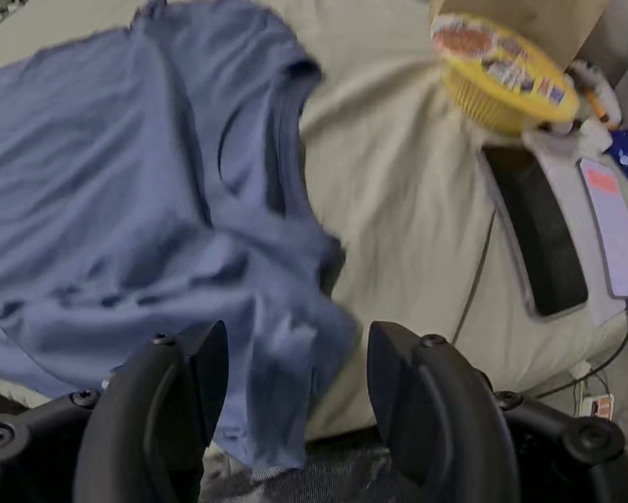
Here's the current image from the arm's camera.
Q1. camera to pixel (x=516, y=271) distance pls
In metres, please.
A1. 0.199 metres

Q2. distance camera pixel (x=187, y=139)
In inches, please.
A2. 8.7 inches

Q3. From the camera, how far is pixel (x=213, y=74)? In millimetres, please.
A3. 259 millimetres

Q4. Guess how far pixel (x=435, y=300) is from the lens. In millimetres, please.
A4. 187 millimetres

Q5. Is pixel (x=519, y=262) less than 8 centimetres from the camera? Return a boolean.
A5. false

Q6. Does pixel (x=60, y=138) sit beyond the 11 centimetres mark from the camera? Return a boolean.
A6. true

